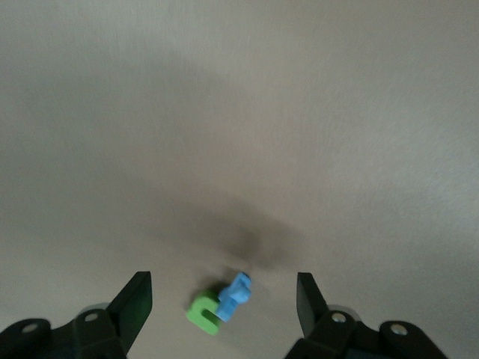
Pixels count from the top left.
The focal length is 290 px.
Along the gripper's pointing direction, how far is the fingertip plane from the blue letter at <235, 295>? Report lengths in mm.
About 10 mm
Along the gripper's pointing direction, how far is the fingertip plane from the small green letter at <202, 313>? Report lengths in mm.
About 22 mm
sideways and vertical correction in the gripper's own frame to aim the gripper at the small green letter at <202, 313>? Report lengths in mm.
Left 16 mm; down 26 mm
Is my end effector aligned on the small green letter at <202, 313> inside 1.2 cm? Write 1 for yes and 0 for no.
0
